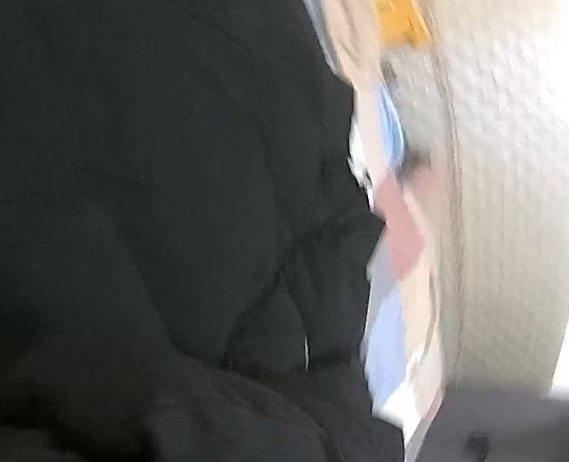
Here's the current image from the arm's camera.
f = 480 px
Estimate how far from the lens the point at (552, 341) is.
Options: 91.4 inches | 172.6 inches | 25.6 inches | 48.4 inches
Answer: 48.4 inches
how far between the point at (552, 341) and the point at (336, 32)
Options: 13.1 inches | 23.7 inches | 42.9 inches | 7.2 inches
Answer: 42.9 inches
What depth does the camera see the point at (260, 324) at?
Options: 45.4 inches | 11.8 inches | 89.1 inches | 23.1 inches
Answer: 11.8 inches
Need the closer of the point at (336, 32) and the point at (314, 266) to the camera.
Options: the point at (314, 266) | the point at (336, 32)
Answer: the point at (314, 266)
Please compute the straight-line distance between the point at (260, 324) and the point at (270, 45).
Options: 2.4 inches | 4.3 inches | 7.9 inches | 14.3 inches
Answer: 7.9 inches
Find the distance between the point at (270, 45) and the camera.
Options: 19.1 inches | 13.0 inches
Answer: 13.0 inches
